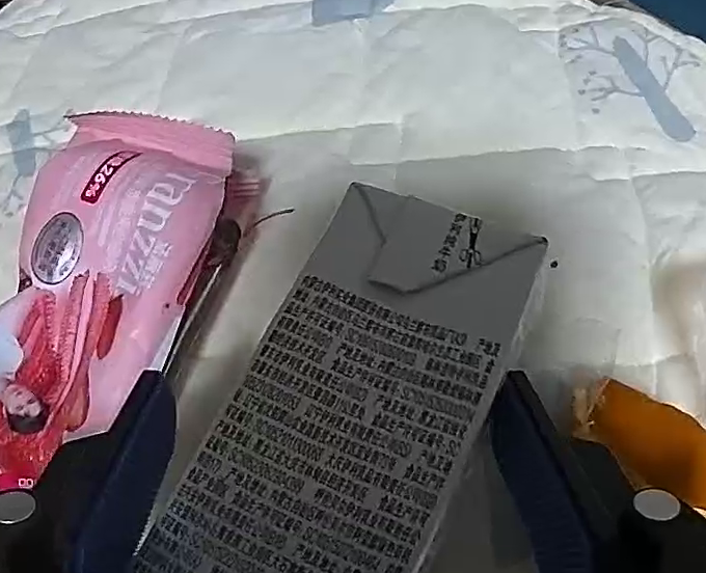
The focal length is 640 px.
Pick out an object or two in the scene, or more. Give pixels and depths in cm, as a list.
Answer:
- milk carton (372, 345): 10.4 cm
- orange peel (663, 439): 12.9 cm
- pink wrapper (113, 264): 15.5 cm
- white quilt (330, 54): 23.0 cm

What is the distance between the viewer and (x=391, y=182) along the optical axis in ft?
0.650

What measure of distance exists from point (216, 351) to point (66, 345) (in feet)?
0.137

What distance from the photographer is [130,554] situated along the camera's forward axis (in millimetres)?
87

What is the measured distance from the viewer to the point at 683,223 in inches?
7.02

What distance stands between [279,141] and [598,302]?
11.5 centimetres

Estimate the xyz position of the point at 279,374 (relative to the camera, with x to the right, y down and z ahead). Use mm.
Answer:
(-12, 14, 104)

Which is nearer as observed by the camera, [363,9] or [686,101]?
[686,101]

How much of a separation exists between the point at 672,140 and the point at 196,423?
17.4 cm

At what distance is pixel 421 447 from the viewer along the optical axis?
0.095m

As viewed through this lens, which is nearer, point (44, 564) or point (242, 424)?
point (44, 564)

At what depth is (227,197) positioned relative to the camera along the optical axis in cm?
16.3

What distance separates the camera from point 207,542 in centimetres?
9.1

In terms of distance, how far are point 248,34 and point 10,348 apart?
0.503 feet

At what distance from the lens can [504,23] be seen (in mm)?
230

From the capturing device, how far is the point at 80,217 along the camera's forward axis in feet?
0.524

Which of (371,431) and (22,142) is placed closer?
(371,431)

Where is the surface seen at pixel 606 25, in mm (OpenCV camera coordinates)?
(101, -100, 223)
